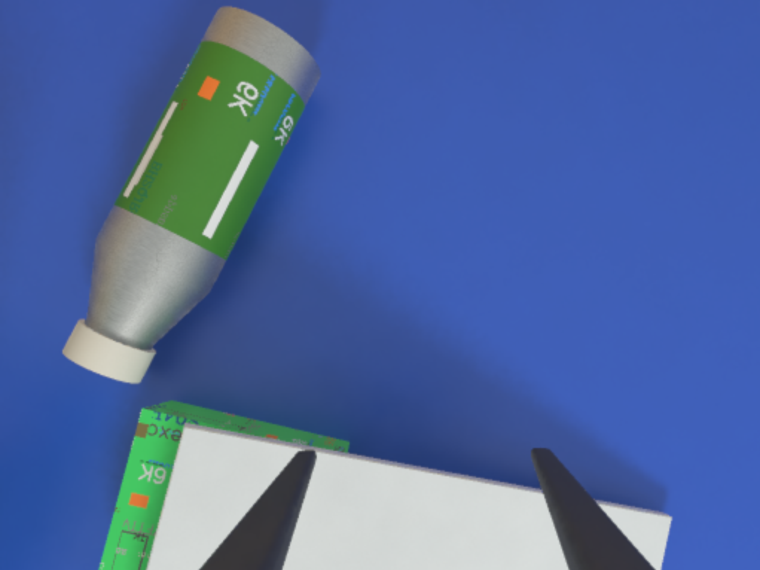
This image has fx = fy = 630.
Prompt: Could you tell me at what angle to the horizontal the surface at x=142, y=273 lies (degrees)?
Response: 22

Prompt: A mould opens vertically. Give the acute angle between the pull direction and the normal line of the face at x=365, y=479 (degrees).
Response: 14

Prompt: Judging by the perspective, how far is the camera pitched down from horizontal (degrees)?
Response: 84

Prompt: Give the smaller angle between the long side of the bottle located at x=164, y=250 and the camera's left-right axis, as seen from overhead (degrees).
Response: 64

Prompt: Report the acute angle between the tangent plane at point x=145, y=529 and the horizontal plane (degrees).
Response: 0

